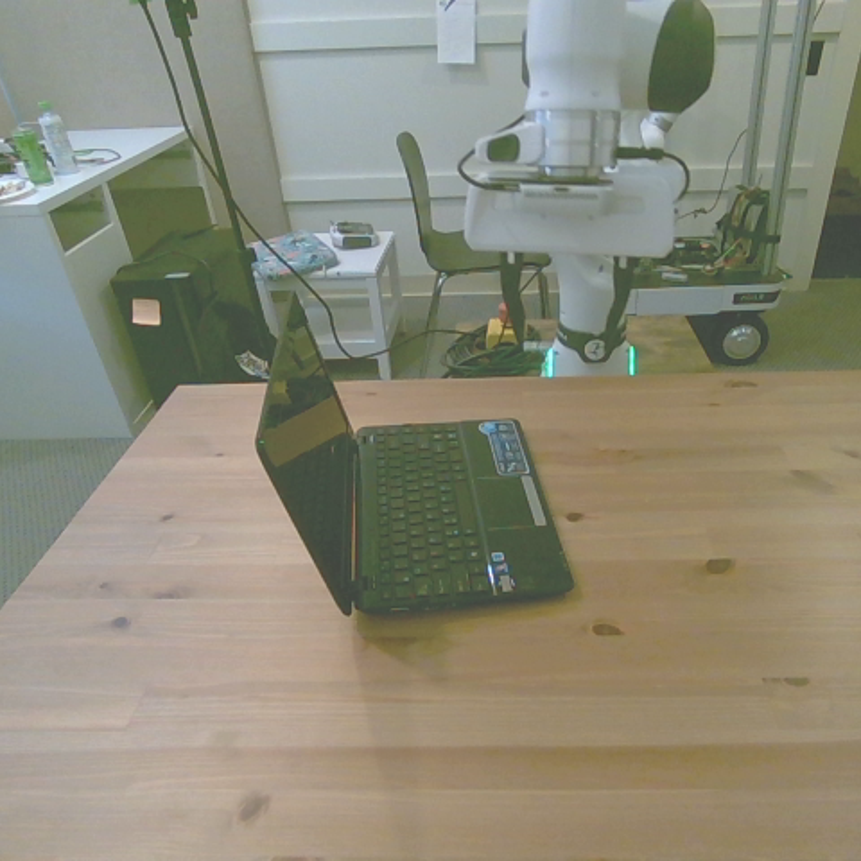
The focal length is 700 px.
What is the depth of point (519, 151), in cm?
61.7
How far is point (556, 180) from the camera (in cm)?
62.4
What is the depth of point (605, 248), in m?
0.649
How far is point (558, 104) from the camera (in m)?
0.588
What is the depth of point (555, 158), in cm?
60.6
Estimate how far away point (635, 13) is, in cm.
63.3
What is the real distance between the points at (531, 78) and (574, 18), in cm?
6.1
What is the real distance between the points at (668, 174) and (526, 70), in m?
0.165
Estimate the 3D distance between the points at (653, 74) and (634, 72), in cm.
1.8
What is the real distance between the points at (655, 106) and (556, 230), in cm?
16.1
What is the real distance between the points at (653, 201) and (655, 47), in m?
0.142
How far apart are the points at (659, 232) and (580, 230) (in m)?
0.071
